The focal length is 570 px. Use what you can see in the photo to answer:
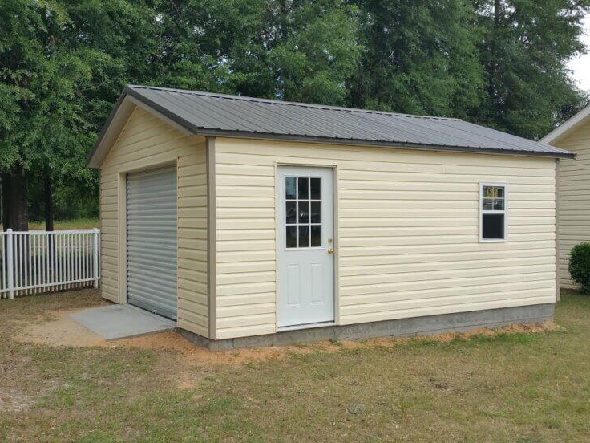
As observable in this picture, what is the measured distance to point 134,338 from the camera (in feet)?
23.6

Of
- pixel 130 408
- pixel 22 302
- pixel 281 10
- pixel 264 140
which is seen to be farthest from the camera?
pixel 281 10

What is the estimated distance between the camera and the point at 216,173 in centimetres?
650

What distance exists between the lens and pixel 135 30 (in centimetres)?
1572

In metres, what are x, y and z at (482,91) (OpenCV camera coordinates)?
(7.71, -5.36, 23.22)

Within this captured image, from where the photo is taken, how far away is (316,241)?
24.0 feet

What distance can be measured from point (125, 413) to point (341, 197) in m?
3.82

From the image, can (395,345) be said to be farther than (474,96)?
No

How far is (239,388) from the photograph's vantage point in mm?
5438

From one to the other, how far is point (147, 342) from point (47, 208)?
12656 millimetres

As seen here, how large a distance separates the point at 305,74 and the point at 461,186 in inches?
404

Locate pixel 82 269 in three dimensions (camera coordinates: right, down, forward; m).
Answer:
(-4.44, 1.00, 11.95)

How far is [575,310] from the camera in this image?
10.8 m

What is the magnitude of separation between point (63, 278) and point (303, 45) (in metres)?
10.6

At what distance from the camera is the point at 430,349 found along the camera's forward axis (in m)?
7.44

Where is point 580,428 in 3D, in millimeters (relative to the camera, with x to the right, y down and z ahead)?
(2377, 1717, 4673)

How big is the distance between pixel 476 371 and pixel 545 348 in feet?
5.97

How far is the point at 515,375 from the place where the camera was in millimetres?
6273

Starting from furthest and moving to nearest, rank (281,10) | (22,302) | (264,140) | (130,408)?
(281,10) > (22,302) > (264,140) > (130,408)

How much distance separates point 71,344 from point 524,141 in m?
7.80

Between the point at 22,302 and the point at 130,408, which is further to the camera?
the point at 22,302

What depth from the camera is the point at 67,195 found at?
24068 mm

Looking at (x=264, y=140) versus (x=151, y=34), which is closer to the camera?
(x=264, y=140)
